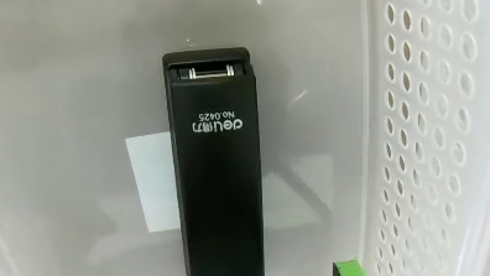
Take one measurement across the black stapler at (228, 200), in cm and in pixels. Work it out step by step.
True size ≈ 2.8 cm
Edges: (178, 206), (261, 197)
Size in pixels = sqrt((261 - 178)^2 + (206 - 197)^2) = 83 px
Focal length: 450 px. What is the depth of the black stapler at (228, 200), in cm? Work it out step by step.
Depth = focal length * true size / size in pixels = 450 * 2.8 / 83 = 15.2 cm
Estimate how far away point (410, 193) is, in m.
0.17
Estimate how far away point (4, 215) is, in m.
0.20
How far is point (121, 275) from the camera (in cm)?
22.0
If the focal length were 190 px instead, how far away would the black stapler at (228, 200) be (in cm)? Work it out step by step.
Depth = focal length * true size / size in pixels = 190 * 2.8 / 83 = 6.4 cm
